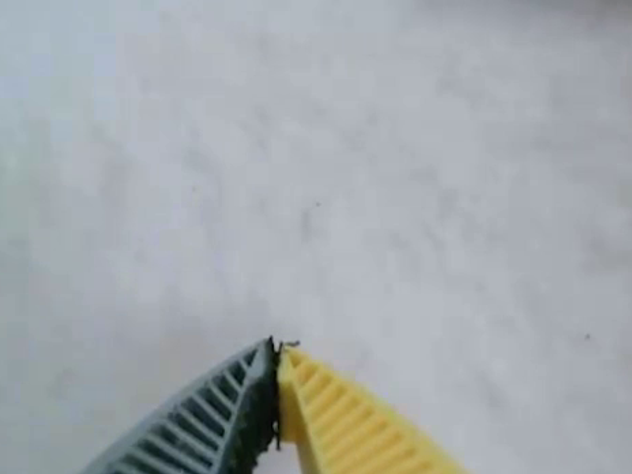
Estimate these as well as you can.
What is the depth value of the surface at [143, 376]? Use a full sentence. From the lens, the surface at [143, 376] is about 20 cm away.
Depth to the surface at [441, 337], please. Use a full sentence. The surface at [441, 337] has a depth from the camera of 19 cm.
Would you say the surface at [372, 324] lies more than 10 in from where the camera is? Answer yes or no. no
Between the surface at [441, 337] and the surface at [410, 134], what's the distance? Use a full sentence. A straight line from the surface at [441, 337] to the surface at [410, 134] would be 7 cm long.
